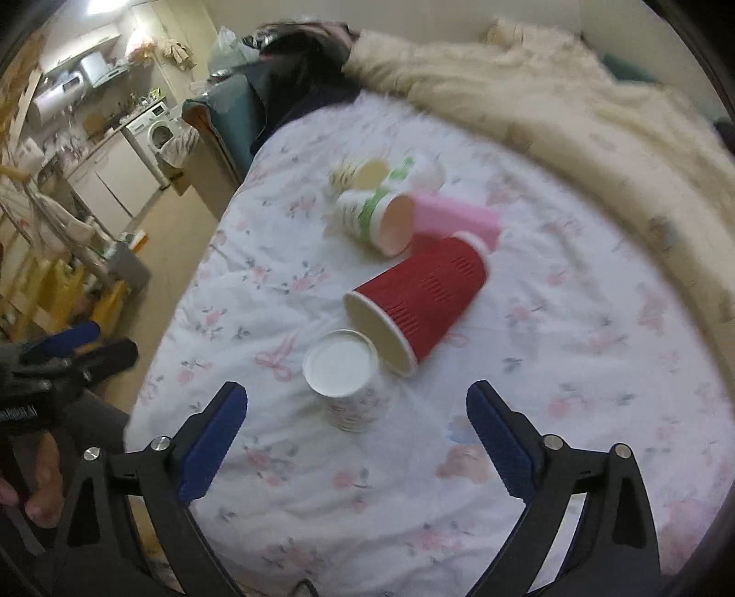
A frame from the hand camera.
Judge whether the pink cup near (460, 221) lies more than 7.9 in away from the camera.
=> yes
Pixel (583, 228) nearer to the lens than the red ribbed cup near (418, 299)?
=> no
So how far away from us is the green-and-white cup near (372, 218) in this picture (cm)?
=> 28.5
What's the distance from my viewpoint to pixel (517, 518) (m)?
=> 0.145
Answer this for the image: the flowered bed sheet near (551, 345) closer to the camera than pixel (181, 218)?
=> yes
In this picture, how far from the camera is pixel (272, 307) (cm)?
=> 31.8
